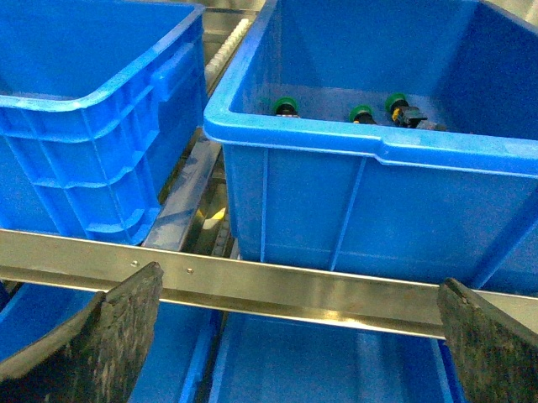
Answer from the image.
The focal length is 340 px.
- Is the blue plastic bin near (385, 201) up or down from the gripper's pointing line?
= down
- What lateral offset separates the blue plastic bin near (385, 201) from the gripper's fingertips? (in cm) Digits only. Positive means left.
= -7.7
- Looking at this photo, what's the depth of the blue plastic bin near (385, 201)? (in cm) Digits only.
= 24.8
